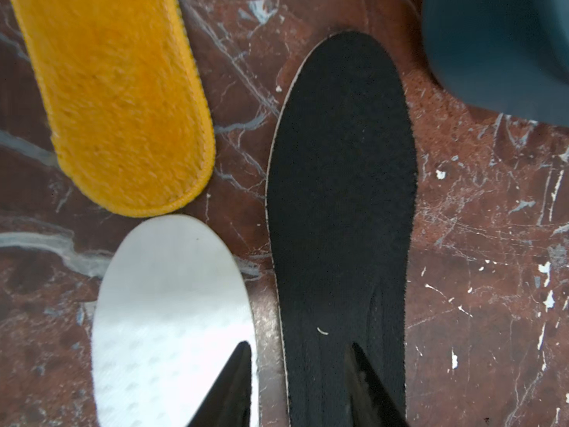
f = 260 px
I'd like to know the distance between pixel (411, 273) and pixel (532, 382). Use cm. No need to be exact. 13 cm
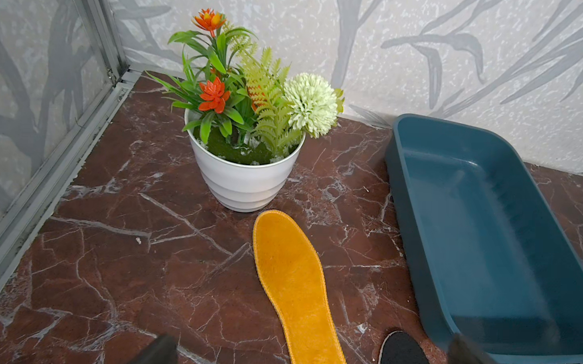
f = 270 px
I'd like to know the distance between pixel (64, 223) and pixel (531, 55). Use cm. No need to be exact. 73 cm
